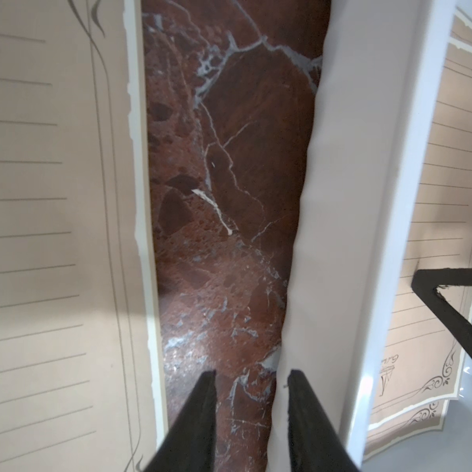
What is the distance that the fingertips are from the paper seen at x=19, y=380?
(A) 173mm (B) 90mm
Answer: (B) 90mm
